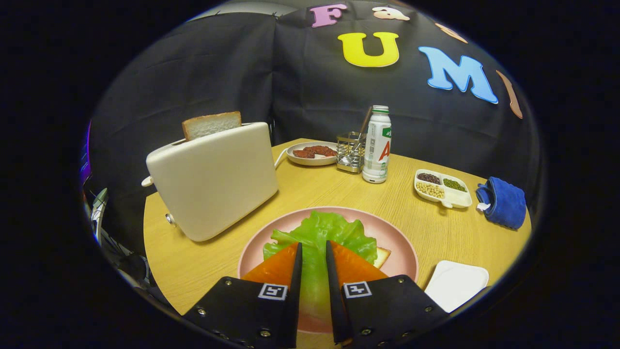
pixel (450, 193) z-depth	26.2 centimetres
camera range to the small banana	small banana not found
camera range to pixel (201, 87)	49.8 centimetres
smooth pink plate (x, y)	(402, 247)
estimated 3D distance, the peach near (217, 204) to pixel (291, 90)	no peach in view
